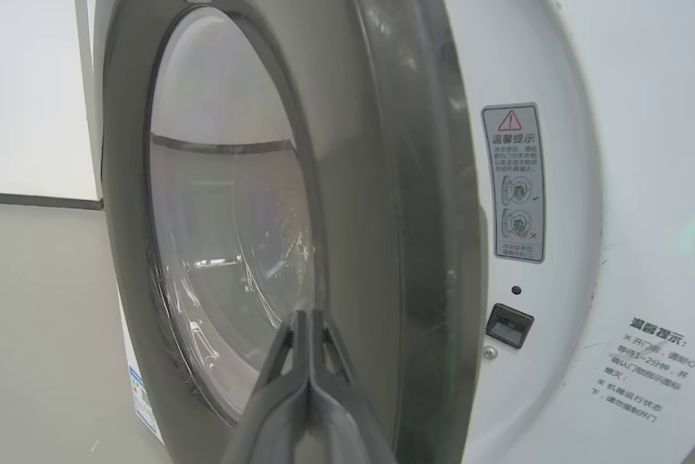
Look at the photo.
the warning sticker at (x=511, y=121) tip-to-tip length (mm):
82
